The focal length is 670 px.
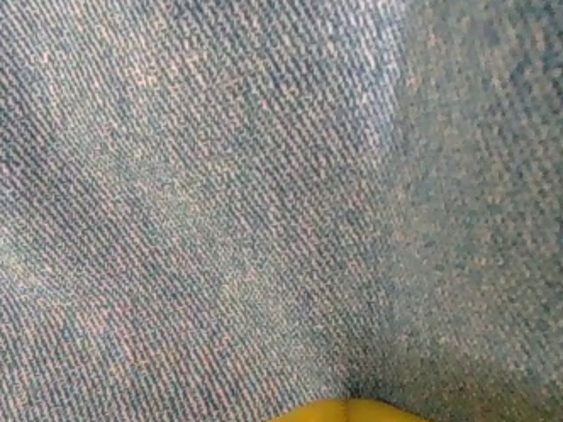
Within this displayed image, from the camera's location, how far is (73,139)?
0.096m

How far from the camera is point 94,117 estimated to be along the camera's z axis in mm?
94

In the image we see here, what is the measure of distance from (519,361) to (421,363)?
14mm

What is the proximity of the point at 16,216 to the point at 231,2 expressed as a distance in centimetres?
4.9

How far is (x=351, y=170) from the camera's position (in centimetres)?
7.9

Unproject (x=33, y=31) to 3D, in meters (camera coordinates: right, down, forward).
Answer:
(-0.034, -0.025, 0.094)

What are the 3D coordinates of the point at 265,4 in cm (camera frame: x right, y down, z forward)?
(-0.2, -2.4, 7.6)

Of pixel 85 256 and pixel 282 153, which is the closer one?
pixel 282 153

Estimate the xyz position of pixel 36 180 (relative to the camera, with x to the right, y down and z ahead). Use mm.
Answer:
(-36, -5, 100)

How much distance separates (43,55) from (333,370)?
5.8 cm

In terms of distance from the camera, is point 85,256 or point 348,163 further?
point 85,256

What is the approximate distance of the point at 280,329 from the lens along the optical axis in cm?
9.1

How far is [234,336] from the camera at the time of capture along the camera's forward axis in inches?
3.75

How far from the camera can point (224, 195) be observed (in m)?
0.087

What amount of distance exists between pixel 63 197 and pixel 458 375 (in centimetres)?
6.1

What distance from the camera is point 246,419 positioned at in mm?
98

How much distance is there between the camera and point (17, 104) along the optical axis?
0.097 metres

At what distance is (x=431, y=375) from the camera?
8.0 centimetres

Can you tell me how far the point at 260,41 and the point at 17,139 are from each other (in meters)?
0.043
